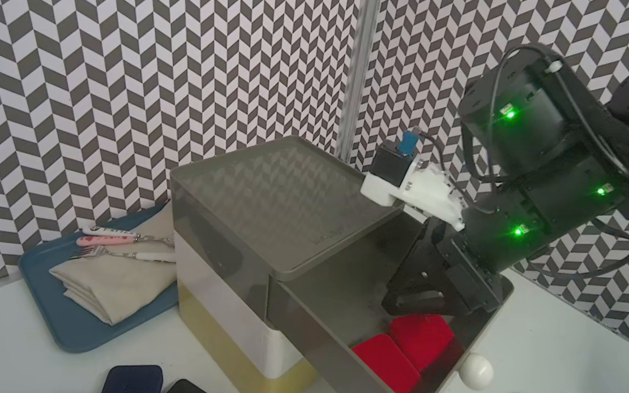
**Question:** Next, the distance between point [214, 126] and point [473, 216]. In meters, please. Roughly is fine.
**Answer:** Around 0.50 meters, point to point.

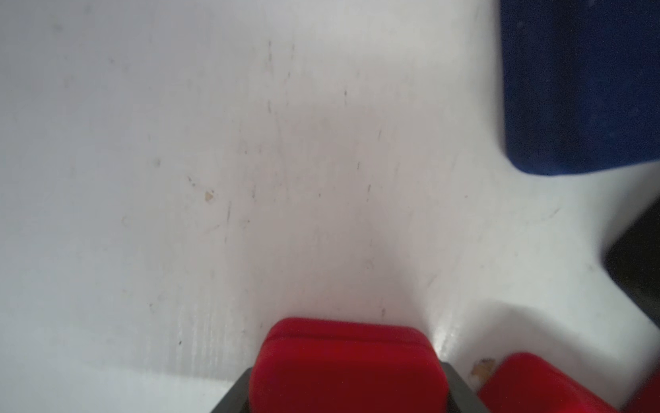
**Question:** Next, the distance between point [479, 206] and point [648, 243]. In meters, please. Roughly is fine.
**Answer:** Around 0.05 meters, point to point.

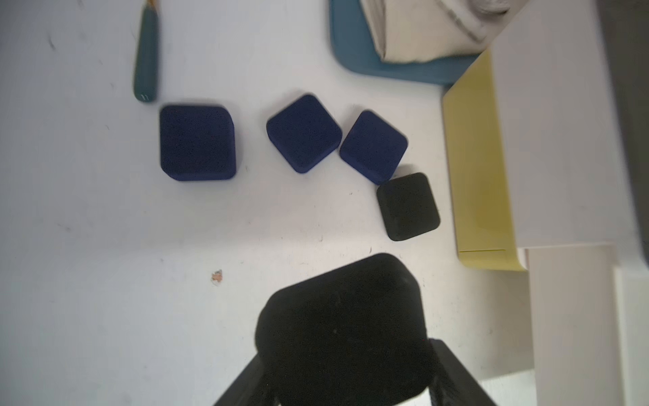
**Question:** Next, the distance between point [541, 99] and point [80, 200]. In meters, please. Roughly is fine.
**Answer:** Around 0.38 meters, point to point.

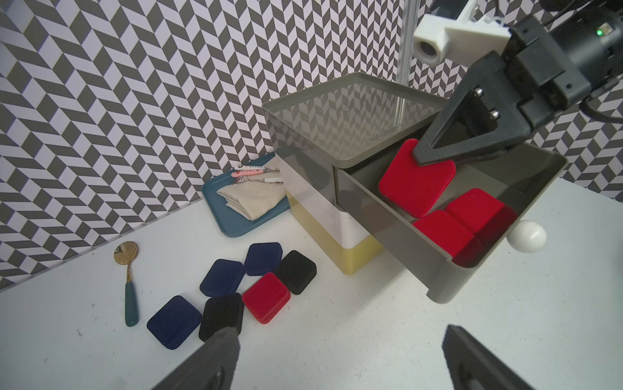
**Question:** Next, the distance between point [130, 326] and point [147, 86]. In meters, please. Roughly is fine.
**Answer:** Around 0.38 meters, point to point.

